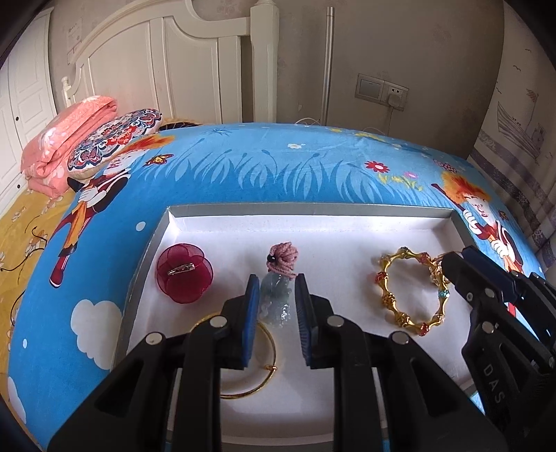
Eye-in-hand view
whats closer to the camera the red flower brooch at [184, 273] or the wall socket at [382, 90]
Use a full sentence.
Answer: In the depth comparison of the red flower brooch at [184, 273] and the wall socket at [382, 90], the closer one is the red flower brooch.
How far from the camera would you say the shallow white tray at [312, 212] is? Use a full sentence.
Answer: The depth of the shallow white tray at [312, 212] is 176mm.
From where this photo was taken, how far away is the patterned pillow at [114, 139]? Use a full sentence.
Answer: The distance between the lens and the patterned pillow at [114, 139] is 429mm.
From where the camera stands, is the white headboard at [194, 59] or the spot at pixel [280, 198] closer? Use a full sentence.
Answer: Comparing how far the white headboard at [194, 59] and the spot at pixel [280, 198] are from the camera, the nearer is the spot at pixel [280, 198].
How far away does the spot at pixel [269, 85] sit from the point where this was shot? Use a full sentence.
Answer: Seen from the camera, the spot at pixel [269, 85] lies at a depth of 569mm.
